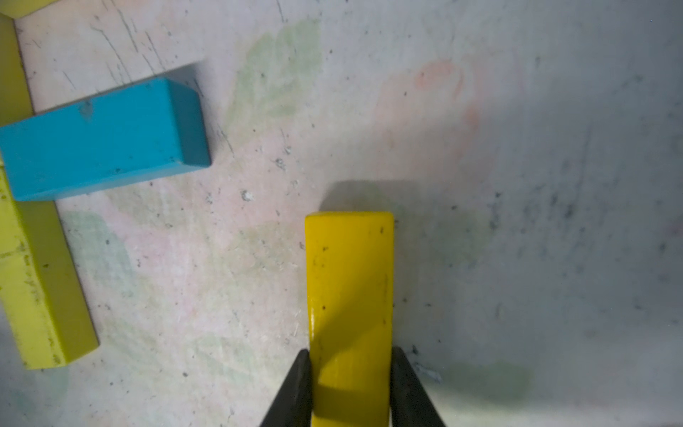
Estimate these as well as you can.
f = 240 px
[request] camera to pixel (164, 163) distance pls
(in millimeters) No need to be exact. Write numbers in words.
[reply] ninety-one millimetres
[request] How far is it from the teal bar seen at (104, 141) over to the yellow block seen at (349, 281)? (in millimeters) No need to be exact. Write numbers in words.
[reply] one hundred nine millimetres
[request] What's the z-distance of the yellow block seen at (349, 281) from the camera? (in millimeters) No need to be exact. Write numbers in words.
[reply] seventy-nine millimetres
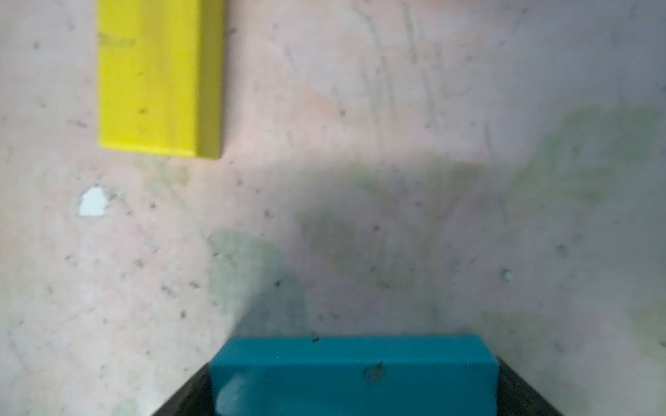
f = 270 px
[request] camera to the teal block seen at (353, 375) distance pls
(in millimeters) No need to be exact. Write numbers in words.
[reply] seventy-seven millimetres
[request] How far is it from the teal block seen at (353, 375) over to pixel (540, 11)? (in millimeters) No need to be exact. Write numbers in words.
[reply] one hundred twenty millimetres
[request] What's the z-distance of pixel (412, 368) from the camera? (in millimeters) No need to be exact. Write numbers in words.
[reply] seventy-six millimetres
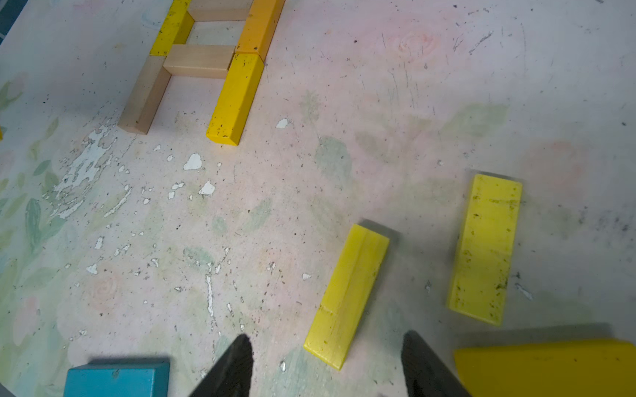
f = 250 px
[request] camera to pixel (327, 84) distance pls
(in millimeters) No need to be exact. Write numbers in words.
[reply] two hundred forty-eight millimetres
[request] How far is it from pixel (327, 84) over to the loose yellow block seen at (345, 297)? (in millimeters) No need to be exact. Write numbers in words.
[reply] one hundred eighty-five millimetres
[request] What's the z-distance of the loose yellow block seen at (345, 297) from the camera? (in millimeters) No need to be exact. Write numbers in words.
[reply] one hundred seventy-five millimetres
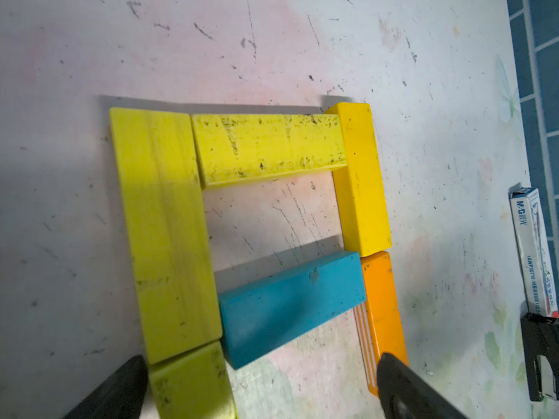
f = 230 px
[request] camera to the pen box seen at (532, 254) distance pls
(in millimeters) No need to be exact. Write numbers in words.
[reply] three hundred twenty-one millimetres
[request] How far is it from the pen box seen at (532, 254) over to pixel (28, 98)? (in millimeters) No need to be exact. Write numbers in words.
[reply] four hundred eighty-two millimetres
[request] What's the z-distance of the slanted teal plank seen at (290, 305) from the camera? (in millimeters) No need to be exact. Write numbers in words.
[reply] one hundred fifteen millimetres
